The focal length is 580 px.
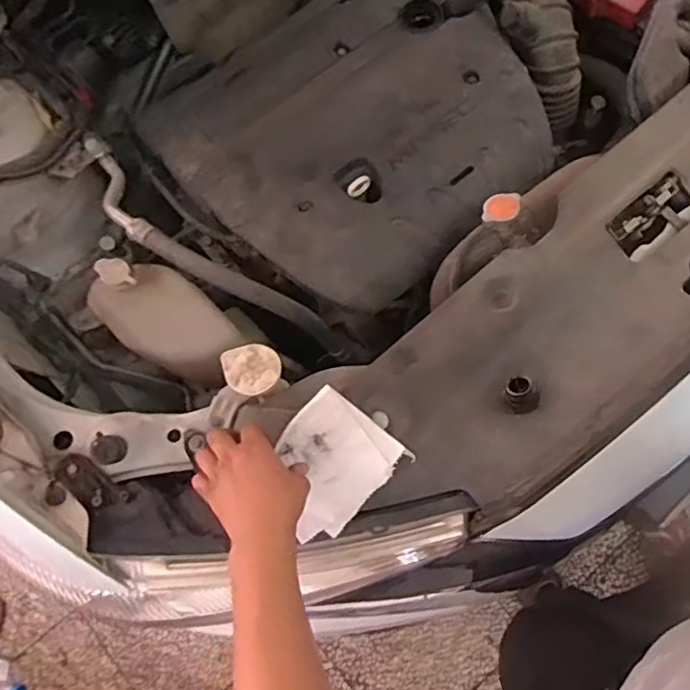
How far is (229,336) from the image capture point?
796mm

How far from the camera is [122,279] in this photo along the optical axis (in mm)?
791

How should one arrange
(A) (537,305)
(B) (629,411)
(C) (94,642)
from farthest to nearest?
(C) (94,642) > (A) (537,305) > (B) (629,411)

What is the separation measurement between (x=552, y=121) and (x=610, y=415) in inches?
18.29

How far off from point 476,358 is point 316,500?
23.0 cm

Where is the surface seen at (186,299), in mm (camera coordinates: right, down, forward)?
(-188, -55, 794)

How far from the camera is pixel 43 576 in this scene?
2.092 feet

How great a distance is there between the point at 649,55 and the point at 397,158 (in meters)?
0.359

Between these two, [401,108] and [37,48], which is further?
[37,48]

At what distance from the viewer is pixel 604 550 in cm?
131.0

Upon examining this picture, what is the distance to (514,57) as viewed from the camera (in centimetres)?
77.4

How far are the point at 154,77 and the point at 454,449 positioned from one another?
2.959 ft

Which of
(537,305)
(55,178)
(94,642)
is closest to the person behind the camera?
(537,305)

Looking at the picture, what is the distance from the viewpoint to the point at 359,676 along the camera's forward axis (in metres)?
1.319

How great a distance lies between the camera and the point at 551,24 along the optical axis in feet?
2.519

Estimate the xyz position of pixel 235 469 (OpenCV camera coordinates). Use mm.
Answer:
(-93, 116, 557)

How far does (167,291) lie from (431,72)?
0.450 metres

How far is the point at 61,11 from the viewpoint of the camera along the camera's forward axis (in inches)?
39.33

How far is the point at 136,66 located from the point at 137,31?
5.5 cm

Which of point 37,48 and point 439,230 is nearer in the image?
point 439,230

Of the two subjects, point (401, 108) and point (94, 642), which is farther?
point (94, 642)

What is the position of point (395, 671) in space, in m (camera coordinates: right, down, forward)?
(0.125, 0.753, 1.305)

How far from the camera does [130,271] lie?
0.794 metres
